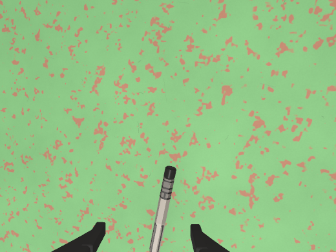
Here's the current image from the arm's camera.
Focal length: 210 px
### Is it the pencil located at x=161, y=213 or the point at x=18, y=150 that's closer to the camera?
the pencil located at x=161, y=213

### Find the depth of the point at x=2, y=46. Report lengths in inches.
7.9 in

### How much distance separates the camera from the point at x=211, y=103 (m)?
0.156 m

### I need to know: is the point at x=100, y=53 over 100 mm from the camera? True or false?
true

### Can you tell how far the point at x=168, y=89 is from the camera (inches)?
6.4 in

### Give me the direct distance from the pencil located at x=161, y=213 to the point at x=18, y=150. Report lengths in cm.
15.1 cm

